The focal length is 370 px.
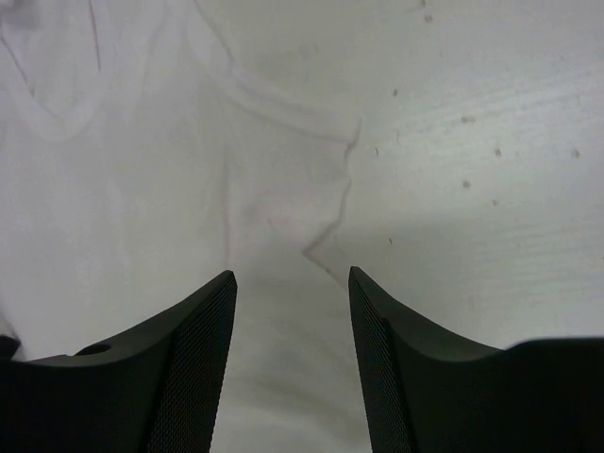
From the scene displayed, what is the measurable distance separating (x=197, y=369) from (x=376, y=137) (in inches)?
5.18

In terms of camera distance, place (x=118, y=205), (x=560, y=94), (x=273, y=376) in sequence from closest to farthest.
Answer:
(x=560, y=94), (x=273, y=376), (x=118, y=205)

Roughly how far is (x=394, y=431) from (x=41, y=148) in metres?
0.271

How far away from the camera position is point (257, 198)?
0.200 metres

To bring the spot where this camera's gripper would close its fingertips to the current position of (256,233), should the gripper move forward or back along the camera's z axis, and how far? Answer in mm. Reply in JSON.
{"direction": "forward", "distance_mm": 52}

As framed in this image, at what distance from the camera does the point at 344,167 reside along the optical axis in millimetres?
185

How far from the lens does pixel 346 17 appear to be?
0.591 feet

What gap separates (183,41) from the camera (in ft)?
0.678

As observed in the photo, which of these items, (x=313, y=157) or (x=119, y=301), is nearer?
(x=313, y=157)

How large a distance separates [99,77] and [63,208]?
86 mm

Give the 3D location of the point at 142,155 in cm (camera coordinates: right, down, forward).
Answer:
(-9.5, -4.4, 21.9)

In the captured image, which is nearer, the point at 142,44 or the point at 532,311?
the point at 532,311

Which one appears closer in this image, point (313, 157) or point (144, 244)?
point (313, 157)

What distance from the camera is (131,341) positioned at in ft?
0.267

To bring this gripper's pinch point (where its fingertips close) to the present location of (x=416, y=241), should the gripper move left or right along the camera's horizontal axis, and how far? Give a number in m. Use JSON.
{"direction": "right", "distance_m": 0.059}

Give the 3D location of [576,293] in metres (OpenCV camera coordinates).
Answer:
(0.119, 0.028, 0.160)

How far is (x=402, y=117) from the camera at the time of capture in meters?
0.176

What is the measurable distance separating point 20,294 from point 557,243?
0.326 metres

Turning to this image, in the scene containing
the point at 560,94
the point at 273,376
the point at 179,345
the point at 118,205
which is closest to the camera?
the point at 179,345

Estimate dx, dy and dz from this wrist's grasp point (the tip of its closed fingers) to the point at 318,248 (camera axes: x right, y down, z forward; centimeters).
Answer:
(1.3, -1.0, 4.3)

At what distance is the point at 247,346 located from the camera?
0.207 metres

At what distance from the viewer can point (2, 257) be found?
259mm

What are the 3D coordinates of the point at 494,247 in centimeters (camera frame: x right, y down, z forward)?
(8.7, 0.8, 16.8)

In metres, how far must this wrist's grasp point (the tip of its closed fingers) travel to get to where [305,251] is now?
0.046

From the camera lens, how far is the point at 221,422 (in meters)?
0.215

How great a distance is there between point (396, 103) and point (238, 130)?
0.084 m

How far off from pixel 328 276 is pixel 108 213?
0.144 meters
